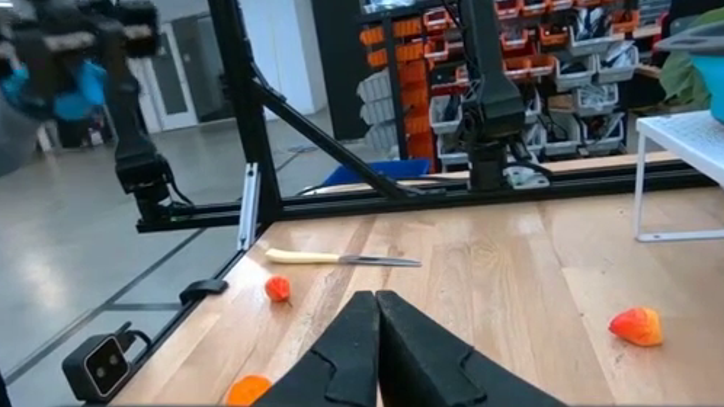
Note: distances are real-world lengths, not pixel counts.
Operator: What's the spatial distance between the point at (718, 58) and the point at (413, 133)?
Robot: 2351 mm
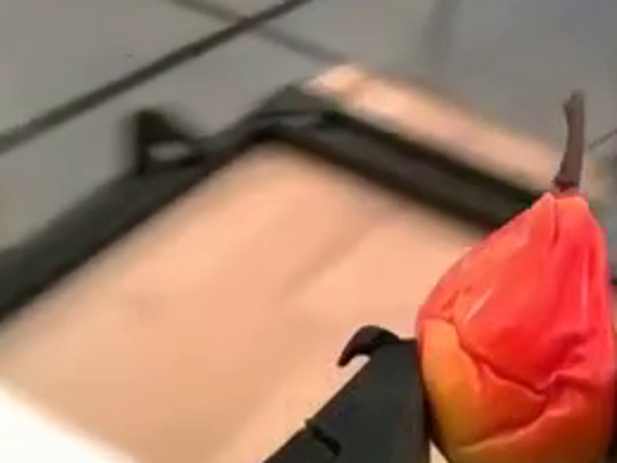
Operator: What's the spatial distance between the point at (138, 131) and the point at (378, 43)?
Robot: 2412 mm
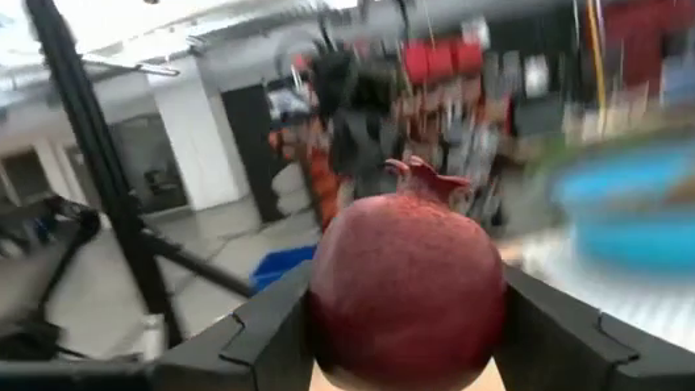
Operator: What's the spatial distance between the point at (595, 271) and the point at (535, 1)?
Robot: 4001 mm
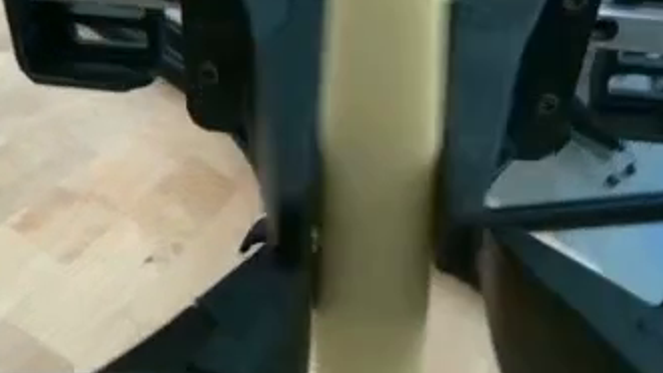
Operator: What's the spatial distance between the point at (591, 305) and the point at (563, 77)?
Robot: 80 mm
